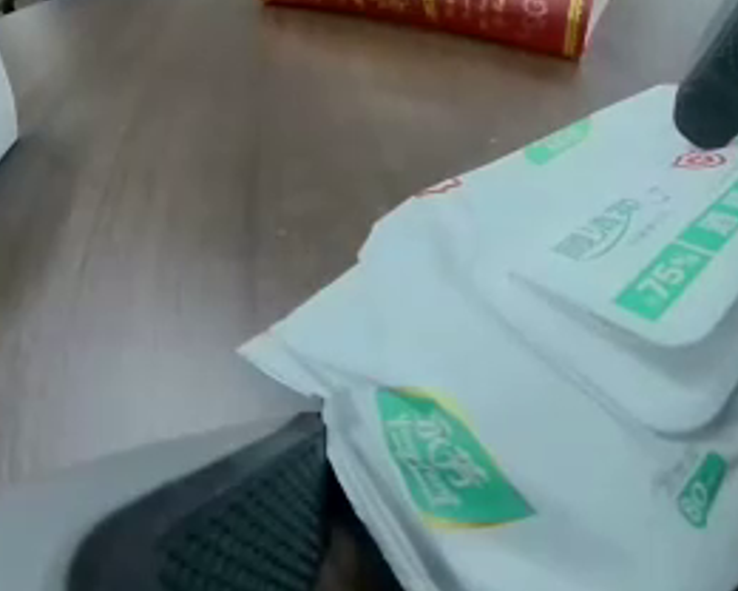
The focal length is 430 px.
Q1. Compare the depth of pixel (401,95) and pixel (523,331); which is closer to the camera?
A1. Pixel (523,331)

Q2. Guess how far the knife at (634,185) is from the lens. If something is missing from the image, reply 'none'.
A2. none

